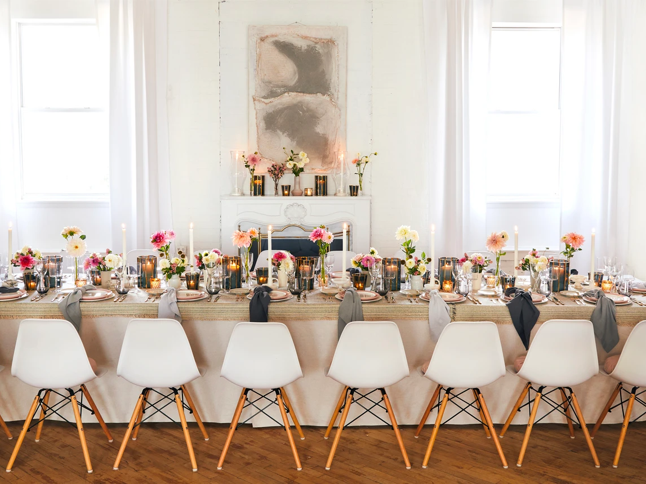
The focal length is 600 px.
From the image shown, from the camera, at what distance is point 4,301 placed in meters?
3.45

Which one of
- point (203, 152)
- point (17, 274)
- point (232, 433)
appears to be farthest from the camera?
point (203, 152)

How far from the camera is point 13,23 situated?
244 inches

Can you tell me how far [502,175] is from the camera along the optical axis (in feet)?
22.3

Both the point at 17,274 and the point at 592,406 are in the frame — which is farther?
the point at 17,274

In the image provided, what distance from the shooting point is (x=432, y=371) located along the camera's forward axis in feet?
10.2

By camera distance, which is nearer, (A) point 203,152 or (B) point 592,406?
(B) point 592,406

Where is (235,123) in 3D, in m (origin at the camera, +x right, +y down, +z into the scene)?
(-0.92, -1.25, 6.32)

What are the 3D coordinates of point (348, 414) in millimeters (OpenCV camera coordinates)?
(152, 1040, 3648)

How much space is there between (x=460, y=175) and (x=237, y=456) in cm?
401

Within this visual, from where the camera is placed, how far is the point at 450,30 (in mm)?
6220

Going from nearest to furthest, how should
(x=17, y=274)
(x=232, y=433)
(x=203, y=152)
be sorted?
(x=232, y=433)
(x=17, y=274)
(x=203, y=152)

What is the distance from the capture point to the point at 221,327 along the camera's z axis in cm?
349

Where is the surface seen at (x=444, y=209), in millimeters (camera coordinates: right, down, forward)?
(1263, -343, 6343)

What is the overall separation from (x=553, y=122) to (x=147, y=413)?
5302 mm

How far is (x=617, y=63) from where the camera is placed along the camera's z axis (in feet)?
20.4

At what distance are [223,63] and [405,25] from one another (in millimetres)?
1935

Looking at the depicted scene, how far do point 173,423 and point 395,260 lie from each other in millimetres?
1700

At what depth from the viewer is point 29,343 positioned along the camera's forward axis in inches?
117

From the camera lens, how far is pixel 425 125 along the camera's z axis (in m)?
6.42

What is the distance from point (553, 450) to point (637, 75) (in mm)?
4132

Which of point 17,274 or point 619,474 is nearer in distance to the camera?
point 619,474

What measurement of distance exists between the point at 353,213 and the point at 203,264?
2700 millimetres
